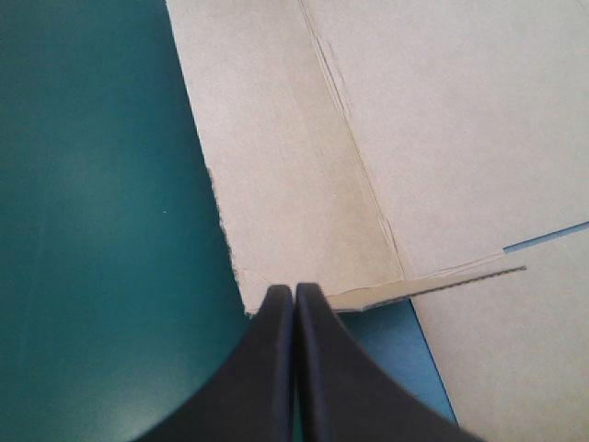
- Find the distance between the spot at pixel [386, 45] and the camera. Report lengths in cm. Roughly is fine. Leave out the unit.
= 31
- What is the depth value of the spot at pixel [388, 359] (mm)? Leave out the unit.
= 244
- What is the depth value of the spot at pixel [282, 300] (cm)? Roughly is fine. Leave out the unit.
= 10
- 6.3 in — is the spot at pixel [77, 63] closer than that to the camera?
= no
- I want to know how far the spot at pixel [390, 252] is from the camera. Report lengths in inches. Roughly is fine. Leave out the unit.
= 10
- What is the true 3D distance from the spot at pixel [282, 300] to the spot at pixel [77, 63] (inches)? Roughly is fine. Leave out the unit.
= 12
